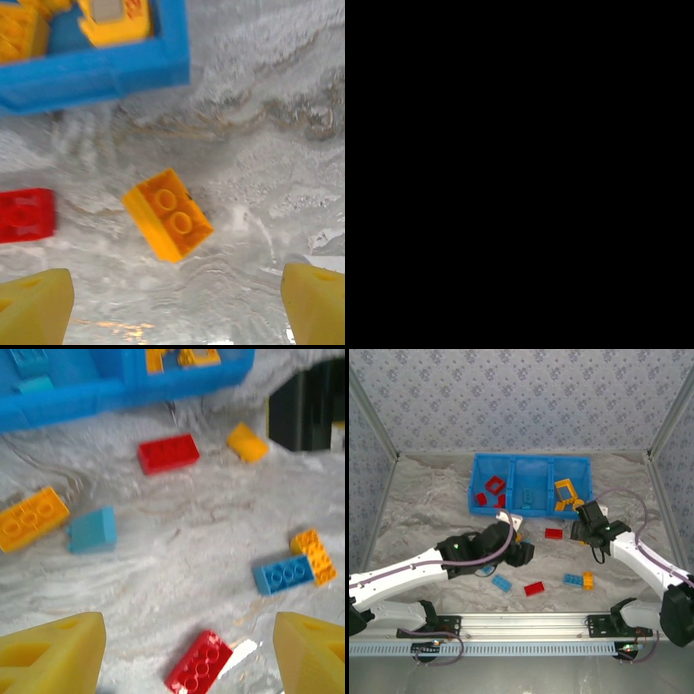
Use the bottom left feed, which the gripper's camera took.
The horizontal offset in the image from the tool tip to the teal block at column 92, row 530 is 8.6 centimeters left.
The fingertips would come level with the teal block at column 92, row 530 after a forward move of 15.3 centimeters.
